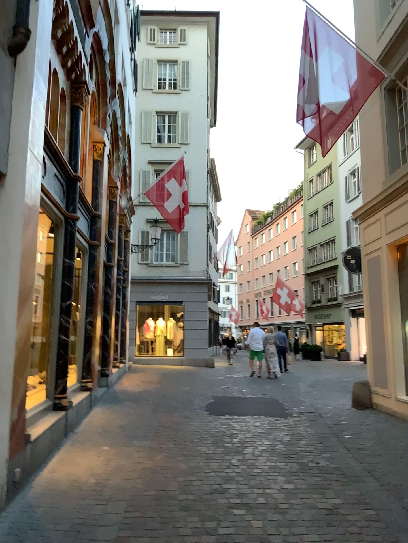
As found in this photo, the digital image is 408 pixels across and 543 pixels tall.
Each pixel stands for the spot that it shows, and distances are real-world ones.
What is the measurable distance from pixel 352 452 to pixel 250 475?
1.43m

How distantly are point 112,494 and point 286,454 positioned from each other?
1.95 m

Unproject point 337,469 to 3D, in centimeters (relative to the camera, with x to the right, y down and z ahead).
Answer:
(131, 198, 440)

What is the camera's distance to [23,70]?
137 inches

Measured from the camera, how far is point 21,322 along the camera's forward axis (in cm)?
364

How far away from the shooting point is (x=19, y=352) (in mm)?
3648

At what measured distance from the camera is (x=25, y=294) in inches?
144

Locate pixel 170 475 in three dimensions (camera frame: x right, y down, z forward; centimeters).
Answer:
(-31, 194, 419)

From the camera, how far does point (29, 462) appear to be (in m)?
4.37

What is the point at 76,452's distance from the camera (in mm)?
4840

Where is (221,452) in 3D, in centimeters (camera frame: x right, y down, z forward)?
(19, 201, 487)

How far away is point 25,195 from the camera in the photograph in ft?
11.7

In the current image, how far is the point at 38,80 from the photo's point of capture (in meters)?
4.00

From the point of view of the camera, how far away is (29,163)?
11.9 ft
